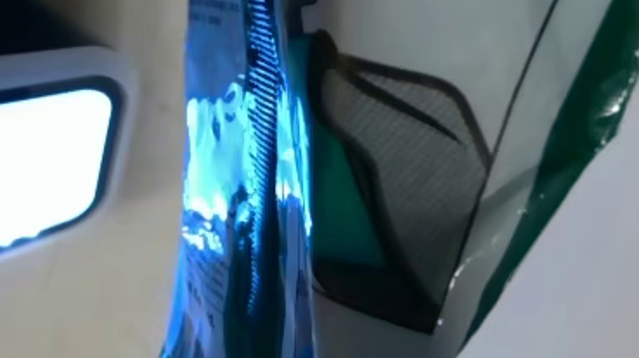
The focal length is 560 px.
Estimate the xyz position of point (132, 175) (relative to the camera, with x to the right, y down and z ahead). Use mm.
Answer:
(-88, -2, 269)

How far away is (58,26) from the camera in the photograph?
0.623ft

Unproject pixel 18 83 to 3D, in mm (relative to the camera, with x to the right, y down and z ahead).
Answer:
(-86, -27, 163)

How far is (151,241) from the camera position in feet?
0.92

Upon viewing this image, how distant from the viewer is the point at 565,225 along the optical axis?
21.8cm

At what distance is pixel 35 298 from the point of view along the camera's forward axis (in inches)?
12.47

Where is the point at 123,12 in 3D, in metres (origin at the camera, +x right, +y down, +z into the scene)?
(-0.083, -0.070, 0.241)

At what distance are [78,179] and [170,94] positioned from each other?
0.06 m

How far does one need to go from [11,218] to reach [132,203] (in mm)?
80

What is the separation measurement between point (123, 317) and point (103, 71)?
0.17 metres

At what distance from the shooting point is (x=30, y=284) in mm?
314

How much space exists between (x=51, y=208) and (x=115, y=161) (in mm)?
28

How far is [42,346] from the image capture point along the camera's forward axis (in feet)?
1.08

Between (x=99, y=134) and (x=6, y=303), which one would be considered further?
(x=6, y=303)

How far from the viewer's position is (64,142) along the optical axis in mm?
191

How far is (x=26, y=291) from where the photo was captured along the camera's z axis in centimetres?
31.6

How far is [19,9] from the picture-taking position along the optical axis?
194 mm

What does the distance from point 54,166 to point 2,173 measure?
0.02 metres

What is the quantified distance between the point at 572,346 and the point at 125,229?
0.21m
